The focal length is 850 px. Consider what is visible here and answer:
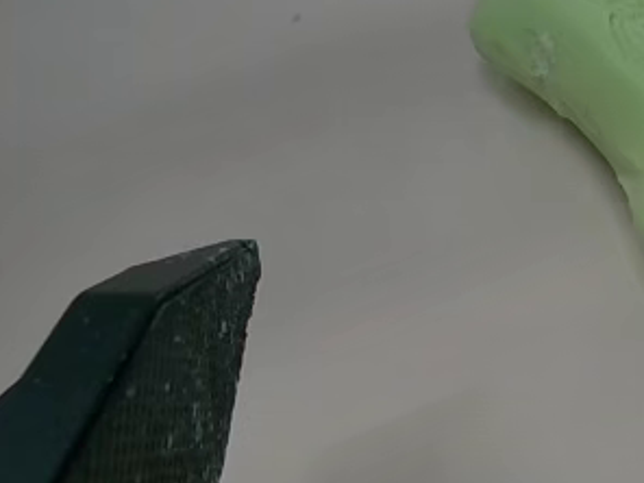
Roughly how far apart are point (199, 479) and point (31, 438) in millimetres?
24

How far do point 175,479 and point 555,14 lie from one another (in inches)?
4.84

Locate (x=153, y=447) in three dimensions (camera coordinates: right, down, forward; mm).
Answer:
(-14, 17, 75)

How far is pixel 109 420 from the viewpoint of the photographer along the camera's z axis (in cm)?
6.7

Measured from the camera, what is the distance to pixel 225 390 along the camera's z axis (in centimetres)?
9.5

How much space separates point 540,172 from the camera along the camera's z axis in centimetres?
17.7

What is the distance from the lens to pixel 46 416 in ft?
0.22

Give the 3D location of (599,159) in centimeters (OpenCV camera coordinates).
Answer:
(5.9, -1.8, 17.6)

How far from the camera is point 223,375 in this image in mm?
94

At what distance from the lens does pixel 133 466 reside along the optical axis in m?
0.07

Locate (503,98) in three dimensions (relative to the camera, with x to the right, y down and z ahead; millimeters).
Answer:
(41, -33, 190)

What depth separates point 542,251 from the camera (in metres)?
0.17

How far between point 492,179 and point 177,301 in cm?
11.2

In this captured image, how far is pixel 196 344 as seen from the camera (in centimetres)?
8.6

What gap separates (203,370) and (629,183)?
0.09m

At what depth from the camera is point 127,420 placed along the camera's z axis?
0.07m

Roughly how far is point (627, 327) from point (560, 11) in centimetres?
6.4
